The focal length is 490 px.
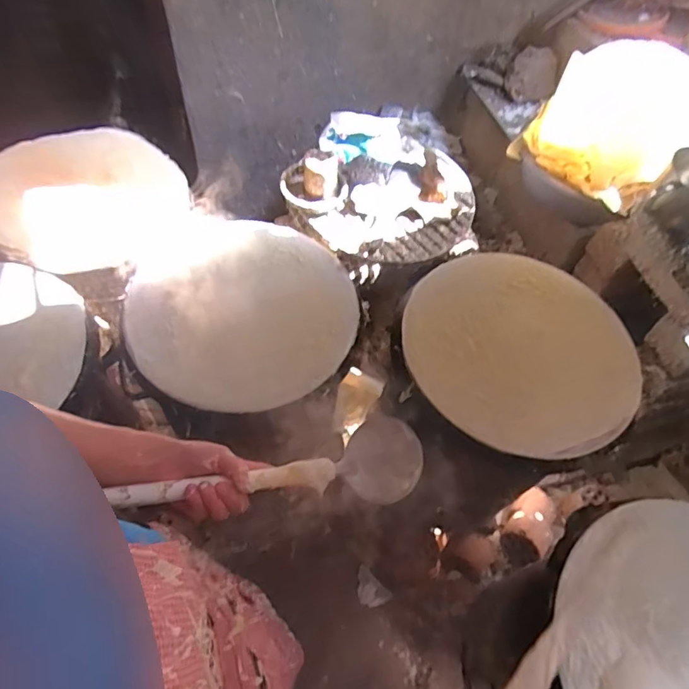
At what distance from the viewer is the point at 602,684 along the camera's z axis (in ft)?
1.83

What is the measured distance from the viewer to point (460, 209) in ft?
3.31

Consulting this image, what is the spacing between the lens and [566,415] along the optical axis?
734mm

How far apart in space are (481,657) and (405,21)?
1.57 metres

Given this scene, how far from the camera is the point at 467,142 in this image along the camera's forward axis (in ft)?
5.10

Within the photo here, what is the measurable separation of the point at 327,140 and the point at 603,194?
581 mm

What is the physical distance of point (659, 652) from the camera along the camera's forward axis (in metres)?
0.57

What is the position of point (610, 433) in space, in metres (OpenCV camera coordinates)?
(0.397, 0.133, 0.726)

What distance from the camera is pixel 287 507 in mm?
1387

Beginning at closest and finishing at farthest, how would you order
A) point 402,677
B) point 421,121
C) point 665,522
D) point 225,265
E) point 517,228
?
point 665,522 → point 225,265 → point 402,677 → point 517,228 → point 421,121

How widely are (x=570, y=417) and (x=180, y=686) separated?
62.8cm

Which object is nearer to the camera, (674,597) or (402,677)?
(674,597)

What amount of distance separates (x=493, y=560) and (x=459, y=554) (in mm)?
80

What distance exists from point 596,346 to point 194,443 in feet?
2.13

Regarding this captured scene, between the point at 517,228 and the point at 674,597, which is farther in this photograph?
the point at 517,228

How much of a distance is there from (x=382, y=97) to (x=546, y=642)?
154.6 centimetres

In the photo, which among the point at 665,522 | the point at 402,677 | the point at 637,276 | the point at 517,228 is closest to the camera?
the point at 665,522

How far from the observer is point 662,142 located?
1.06 meters

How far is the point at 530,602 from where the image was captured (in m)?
0.82

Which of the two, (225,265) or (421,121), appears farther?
(421,121)

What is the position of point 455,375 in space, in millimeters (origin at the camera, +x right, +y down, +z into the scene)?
(172, 48, 750)

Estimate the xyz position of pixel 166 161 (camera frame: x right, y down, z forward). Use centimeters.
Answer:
(-39.7, -41.0, 108.7)

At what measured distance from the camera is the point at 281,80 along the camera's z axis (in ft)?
4.79
